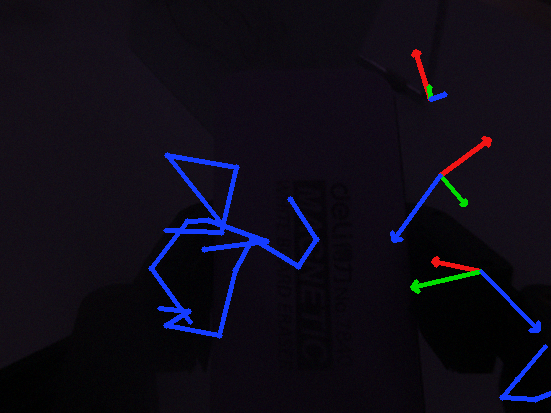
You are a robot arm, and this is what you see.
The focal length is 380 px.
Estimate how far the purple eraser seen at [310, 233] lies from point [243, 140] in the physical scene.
1 inch
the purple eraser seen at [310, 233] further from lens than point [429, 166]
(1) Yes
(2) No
(2) No
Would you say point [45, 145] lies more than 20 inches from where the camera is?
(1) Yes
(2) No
(2) No
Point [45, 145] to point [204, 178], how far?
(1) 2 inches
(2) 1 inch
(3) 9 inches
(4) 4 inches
(4) 4 inches
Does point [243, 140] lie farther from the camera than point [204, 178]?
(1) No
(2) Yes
(1) No
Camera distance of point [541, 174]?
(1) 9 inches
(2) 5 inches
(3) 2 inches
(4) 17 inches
(1) 9 inches
